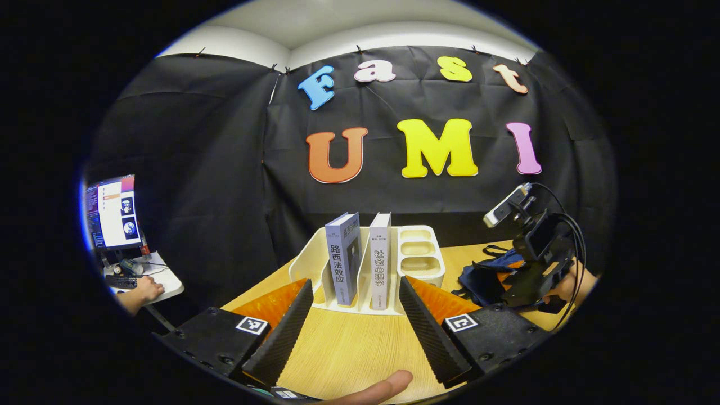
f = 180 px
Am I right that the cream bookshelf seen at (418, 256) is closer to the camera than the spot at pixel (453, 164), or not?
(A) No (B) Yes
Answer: B
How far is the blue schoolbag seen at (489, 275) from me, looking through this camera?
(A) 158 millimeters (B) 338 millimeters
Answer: B
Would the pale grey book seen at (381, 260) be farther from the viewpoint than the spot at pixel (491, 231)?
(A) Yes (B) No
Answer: B
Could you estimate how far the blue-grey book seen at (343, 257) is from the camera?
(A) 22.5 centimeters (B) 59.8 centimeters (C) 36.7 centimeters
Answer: C
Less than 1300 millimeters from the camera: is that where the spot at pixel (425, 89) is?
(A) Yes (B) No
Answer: A
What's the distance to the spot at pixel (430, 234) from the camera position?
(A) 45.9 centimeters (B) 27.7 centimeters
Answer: A
